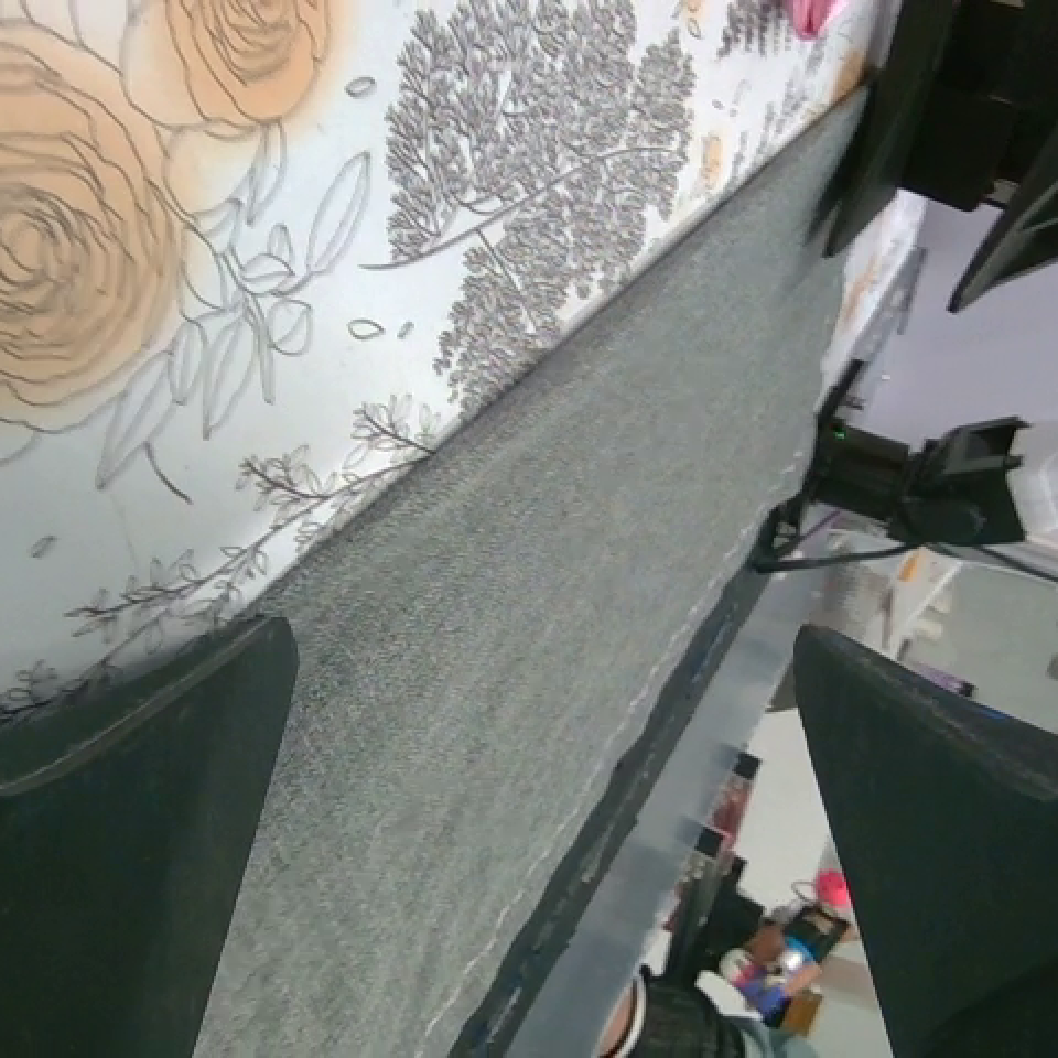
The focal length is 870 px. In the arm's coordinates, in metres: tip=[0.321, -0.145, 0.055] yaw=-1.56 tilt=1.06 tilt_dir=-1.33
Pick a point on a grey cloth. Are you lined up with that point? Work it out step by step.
Grey cloth: pixel (492, 627)
Where the gripper would land if lowered straight down: (357, 562)
Error right in the picture ≈ 0.047 m
Error up in the picture ≈ -0.060 m
Picture right, in the arm's axes = (cos(yaw), sin(yaw)) = (cos(-1.56), sin(-1.56)) = (0.011, -1.000)
Picture up, in the arm's axes = (-sin(yaw), cos(yaw)) = (1.000, 0.011)
Move = error right * picture right + error up * picture up = 0.047 * (0.011, -1.000) + (-0.060) * (1.000, 0.011) = (-0.059, -0.048) m
Goal = tip + move = (0.321, -0.145) + (-0.059, -0.048) = (0.262, -0.193) m
Length of the move = sqrt((-0.059)^2 + (-0.048)^2) = 0.076 m
Lined up (within 0.02 m)? 0.076 >= 0.02, so no
